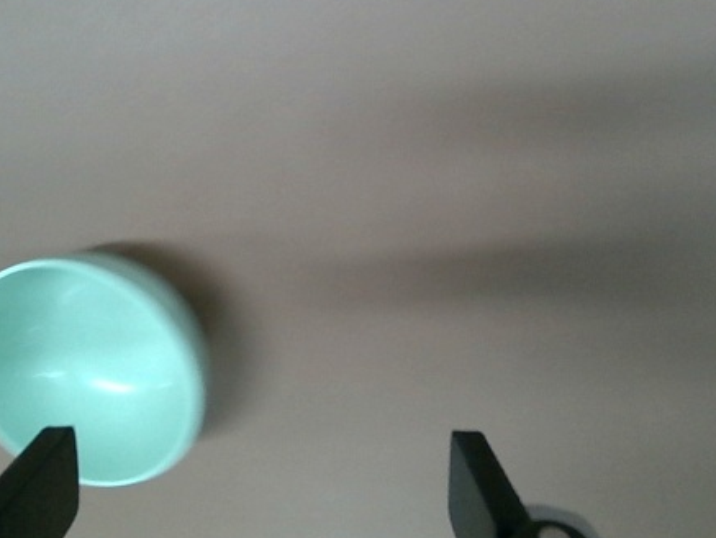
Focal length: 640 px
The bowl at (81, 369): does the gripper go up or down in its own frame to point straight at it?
down
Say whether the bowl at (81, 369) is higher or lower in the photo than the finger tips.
higher
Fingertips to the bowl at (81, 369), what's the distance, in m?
0.238m
